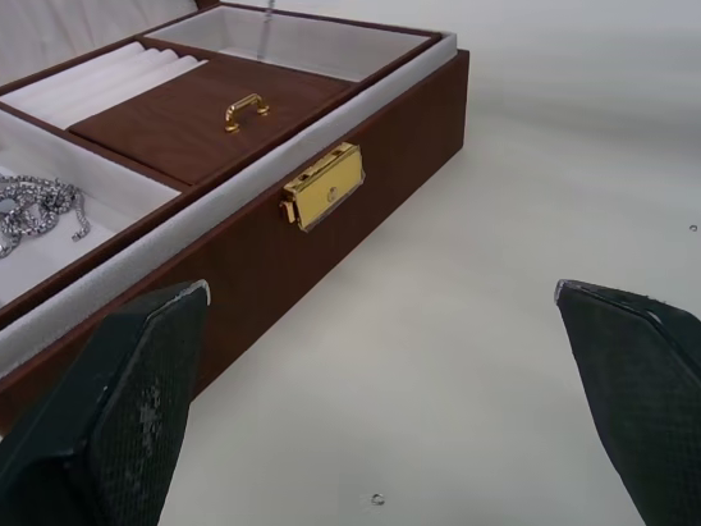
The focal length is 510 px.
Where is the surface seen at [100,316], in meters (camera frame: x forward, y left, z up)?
(0.125, 0.063, -0.013)

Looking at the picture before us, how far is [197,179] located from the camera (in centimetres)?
15.1

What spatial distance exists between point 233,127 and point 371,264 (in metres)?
0.075

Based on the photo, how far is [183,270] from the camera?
140mm

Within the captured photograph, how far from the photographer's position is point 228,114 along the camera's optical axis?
17.1cm

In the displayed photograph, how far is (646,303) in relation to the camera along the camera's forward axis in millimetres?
77

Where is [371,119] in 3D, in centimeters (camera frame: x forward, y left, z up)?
(18.8, -0.8, 5.4)

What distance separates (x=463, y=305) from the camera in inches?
7.17

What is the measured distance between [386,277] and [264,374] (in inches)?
2.39

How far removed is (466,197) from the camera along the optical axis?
9.07 inches

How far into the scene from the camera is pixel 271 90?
193mm

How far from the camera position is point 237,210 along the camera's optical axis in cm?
15.2

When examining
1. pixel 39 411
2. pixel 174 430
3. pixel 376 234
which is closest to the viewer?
pixel 39 411

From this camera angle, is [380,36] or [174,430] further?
[380,36]

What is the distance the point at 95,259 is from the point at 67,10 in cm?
20.7

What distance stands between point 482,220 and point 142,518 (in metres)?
0.180

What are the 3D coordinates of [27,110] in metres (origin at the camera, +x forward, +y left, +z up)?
(0.215, 0.142, 0.067)

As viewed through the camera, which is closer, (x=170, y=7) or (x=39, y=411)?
(x=39, y=411)

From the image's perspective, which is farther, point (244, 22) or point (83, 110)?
point (244, 22)

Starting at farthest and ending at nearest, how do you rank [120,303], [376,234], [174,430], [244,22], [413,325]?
[244,22] > [376,234] > [413,325] > [120,303] > [174,430]

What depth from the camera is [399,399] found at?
6.13 inches

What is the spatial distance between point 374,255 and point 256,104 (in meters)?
0.074

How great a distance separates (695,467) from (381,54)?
22.6 centimetres
